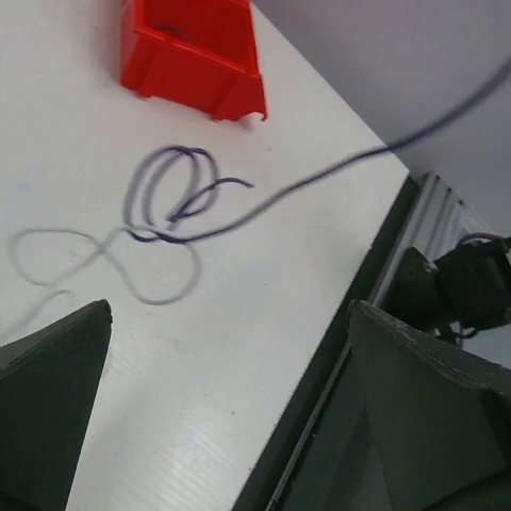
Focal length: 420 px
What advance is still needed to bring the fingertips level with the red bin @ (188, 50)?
approx. 12.9 inches

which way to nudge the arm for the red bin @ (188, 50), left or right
left

